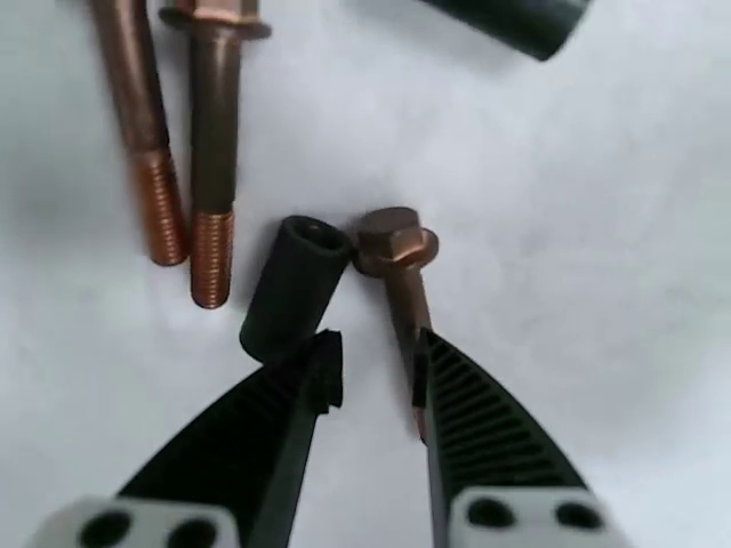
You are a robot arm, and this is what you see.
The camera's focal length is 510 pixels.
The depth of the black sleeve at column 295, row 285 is 125 mm.
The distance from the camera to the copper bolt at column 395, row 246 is 127 mm.
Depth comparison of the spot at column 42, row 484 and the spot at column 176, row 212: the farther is the spot at column 42, row 484.
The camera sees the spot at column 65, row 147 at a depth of 126 mm.
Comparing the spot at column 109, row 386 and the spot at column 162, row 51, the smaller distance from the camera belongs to the spot at column 162, row 51.
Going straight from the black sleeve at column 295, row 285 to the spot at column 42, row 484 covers 124 mm.
